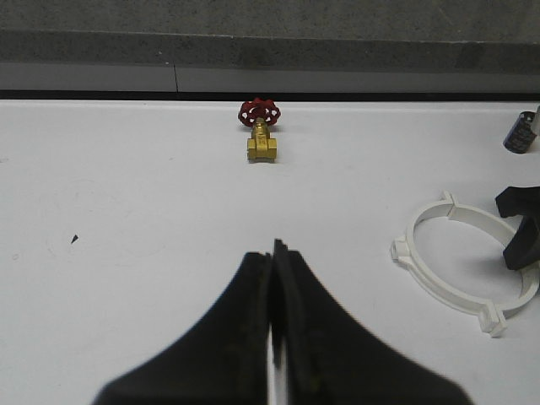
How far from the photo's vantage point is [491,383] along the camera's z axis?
12.82 inches

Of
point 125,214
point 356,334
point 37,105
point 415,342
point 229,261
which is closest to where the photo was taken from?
point 356,334

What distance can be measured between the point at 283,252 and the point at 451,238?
0.358m

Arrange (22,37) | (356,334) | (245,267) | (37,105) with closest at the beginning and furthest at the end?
(356,334) < (245,267) < (22,37) < (37,105)

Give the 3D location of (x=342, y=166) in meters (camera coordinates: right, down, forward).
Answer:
(0.085, -0.020, 0.495)

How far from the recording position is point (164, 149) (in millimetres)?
503

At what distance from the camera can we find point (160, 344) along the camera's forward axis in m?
0.338

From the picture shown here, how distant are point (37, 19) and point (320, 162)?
0.383 meters

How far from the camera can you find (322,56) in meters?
0.537

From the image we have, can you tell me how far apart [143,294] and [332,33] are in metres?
0.378

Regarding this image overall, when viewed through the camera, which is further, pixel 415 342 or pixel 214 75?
pixel 214 75

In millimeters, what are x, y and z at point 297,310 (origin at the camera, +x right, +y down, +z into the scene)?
(5, 26, 85)

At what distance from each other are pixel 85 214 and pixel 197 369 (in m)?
0.407

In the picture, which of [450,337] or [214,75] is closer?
[450,337]

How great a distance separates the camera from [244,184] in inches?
18.46

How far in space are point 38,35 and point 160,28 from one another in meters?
0.141

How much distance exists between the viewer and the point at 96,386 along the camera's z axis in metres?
0.314

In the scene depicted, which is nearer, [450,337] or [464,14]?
[450,337]

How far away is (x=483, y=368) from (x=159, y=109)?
0.463 m

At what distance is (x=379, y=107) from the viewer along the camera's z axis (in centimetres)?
57.7

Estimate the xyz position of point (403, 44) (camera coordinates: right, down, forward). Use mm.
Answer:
(168, -176, 527)

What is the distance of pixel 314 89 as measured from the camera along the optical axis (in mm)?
585

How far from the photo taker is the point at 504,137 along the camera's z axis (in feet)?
1.783
